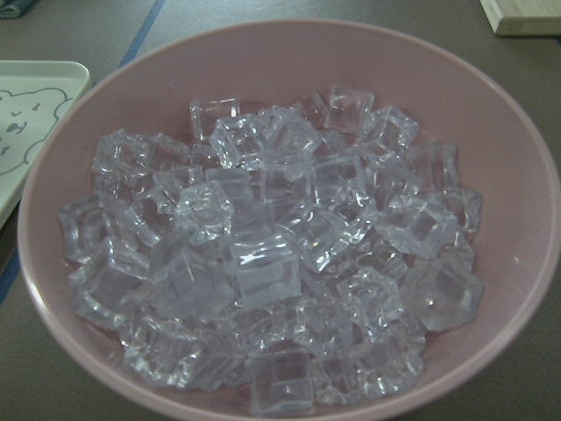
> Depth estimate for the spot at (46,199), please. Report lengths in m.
Roughly 0.162 metres
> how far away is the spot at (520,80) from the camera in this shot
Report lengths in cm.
Roughly 33.4 centimetres
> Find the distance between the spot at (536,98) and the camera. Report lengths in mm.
Roughly 320 millimetres
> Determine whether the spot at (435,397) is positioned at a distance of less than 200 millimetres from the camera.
Yep
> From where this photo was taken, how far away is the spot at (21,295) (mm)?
Roughly 238 millimetres
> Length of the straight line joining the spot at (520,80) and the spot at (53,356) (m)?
Roughly 0.386 metres
